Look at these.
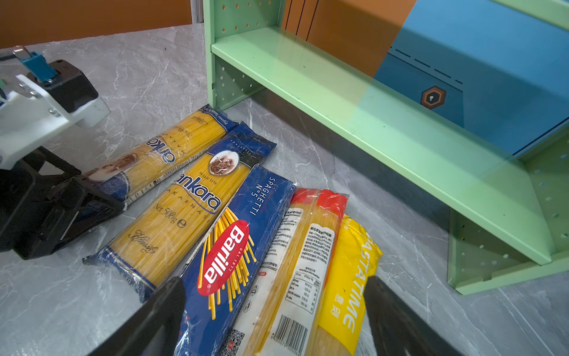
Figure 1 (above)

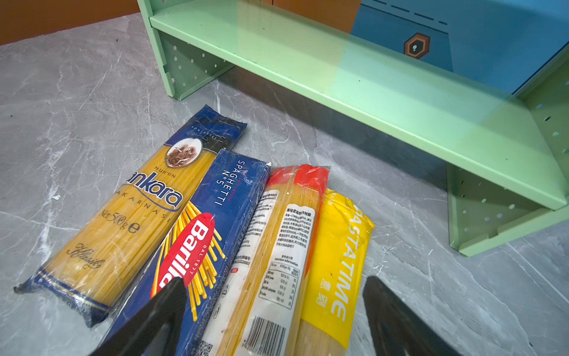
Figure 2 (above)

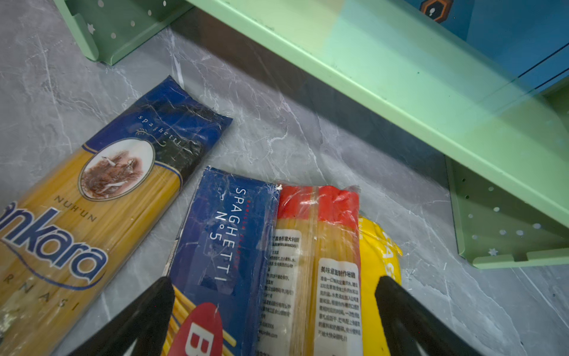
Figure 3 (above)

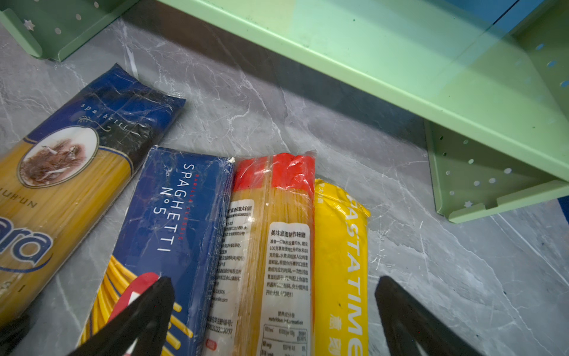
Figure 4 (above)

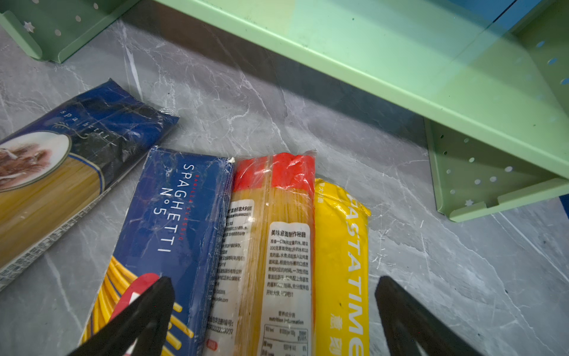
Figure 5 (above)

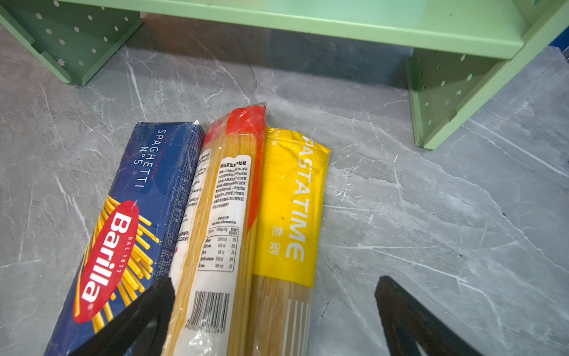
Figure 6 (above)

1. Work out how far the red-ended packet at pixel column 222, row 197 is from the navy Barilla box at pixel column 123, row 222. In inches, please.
3.4 inches
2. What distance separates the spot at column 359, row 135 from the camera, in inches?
10.3 inches
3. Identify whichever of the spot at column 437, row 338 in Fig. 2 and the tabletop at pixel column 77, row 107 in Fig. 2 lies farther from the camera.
the tabletop at pixel column 77, row 107 in Fig. 2
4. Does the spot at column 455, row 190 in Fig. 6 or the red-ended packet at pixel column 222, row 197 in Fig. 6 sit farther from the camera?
the spot at column 455, row 190 in Fig. 6
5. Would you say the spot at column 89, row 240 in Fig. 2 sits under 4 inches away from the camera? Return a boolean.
false
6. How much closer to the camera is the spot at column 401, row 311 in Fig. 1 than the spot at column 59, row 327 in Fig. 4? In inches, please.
2.6 inches
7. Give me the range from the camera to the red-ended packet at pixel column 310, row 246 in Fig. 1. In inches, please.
9.3 inches
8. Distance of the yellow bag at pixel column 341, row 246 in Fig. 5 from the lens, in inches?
7.0 inches
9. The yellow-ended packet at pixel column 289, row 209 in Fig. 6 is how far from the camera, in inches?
7.1 inches
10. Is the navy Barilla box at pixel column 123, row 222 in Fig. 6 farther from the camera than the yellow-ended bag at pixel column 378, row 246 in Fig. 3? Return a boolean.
false
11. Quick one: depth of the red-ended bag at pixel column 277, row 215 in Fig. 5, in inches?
6.4 inches
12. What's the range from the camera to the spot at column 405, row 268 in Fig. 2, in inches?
9.8 inches
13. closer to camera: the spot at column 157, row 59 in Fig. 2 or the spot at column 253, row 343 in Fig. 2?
the spot at column 253, row 343 in Fig. 2
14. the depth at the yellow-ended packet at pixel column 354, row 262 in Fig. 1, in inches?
10.0 inches
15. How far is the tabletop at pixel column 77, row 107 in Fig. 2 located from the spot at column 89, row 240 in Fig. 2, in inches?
10.2 inches
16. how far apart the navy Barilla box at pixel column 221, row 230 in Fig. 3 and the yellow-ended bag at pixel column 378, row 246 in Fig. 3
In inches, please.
6.1 inches
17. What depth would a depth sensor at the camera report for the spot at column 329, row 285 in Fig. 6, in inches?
7.2 inches
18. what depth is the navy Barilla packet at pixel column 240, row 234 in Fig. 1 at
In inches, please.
9.2 inches
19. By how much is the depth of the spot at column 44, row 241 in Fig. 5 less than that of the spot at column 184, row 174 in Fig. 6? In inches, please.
2.8 inches
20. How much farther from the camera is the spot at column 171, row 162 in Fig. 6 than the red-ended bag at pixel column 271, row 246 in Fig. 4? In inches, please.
2.1 inches
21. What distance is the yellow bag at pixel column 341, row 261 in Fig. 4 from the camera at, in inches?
6.7 inches
